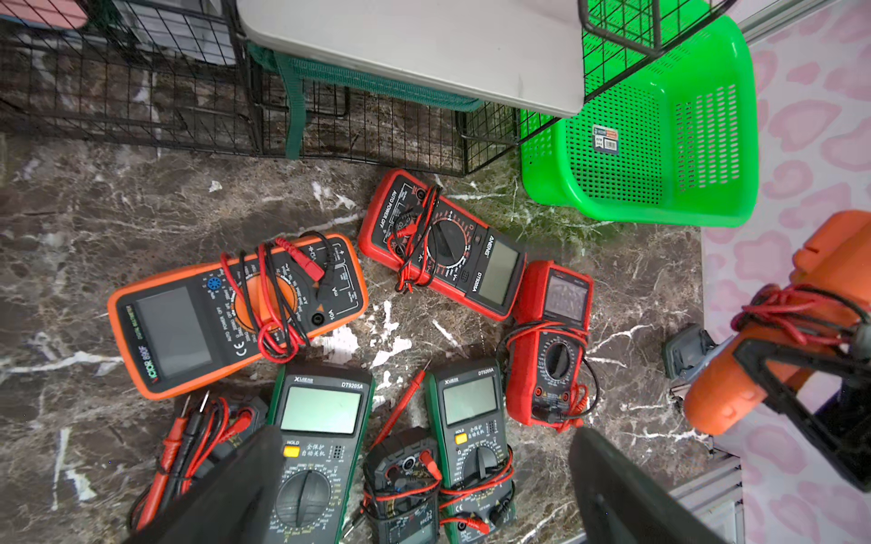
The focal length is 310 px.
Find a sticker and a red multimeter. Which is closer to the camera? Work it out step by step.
Sticker: at (606, 140), depth ≈ 44.6 cm
Red multimeter: at (415, 225), depth ≈ 28.4 cm
Comparison: 28.4 < 44.6
Answer: red multimeter
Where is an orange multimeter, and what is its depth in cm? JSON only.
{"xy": [183, 327], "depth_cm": 21.9}
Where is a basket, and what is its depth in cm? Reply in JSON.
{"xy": [667, 165], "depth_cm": 50.3}
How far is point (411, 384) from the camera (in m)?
0.32
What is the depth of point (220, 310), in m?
0.23
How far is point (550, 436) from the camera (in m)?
0.40
